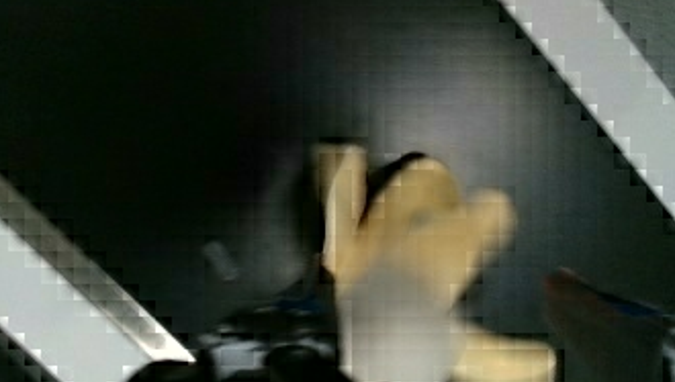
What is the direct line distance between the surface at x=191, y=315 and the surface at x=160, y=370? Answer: Straight line: 29.3cm.
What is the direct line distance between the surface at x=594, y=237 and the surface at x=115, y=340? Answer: Straight line: 30.9cm.
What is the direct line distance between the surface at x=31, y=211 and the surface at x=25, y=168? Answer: Straight line: 2.6cm.
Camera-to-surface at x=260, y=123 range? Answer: 38.5cm, roughly.
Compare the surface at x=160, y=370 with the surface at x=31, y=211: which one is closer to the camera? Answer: The surface at x=160, y=370, it seems.
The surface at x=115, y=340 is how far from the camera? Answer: It's about 38.0cm away.
